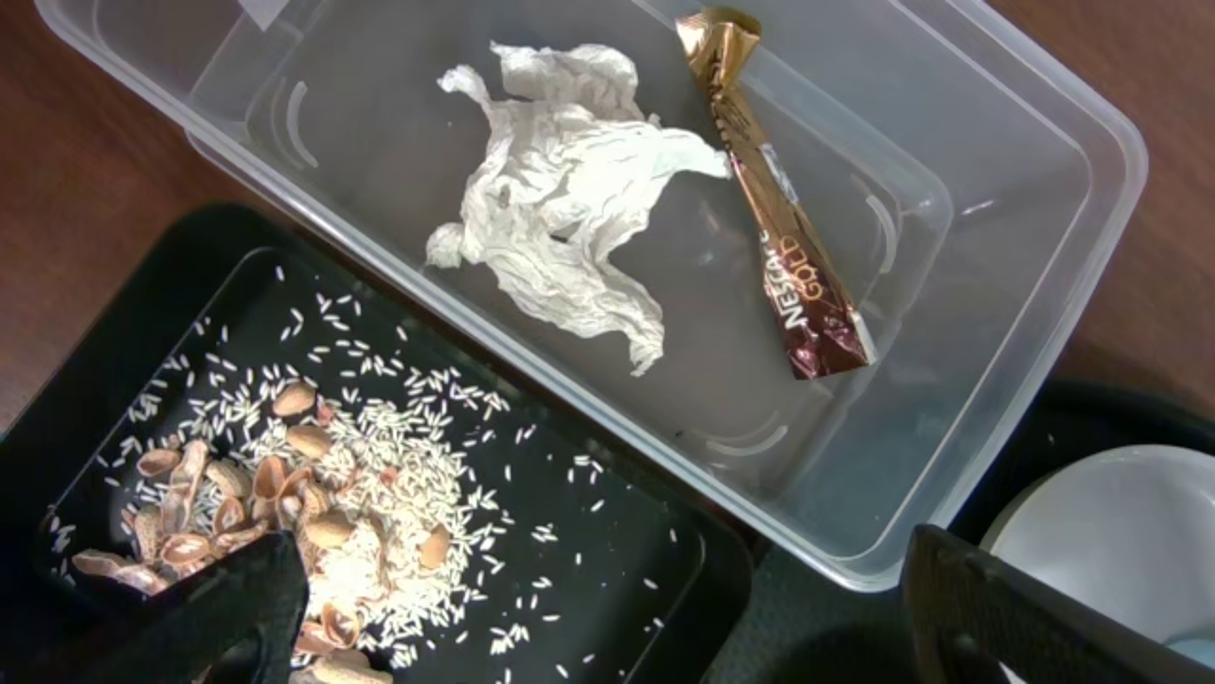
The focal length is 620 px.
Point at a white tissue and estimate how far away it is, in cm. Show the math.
Location: (560, 200)
Edge pixels: (509, 295), (633, 62)
Size in pixels = sqrt((633 - 509)^2 + (295 - 62)^2) = 264 px
Physical size: about 11.5 cm
Depth = focal length * physical size / size in pixels = 620 * 11.5 / 264 = 27.0 cm
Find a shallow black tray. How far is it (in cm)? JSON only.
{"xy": [114, 380], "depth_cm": 25.6}
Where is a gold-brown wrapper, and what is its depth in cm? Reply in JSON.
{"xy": [779, 230], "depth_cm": 26.9}
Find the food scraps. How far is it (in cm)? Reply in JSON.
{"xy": [344, 493], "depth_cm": 26.6}
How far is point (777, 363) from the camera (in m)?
0.293
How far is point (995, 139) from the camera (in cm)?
24.4
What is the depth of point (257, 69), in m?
0.273
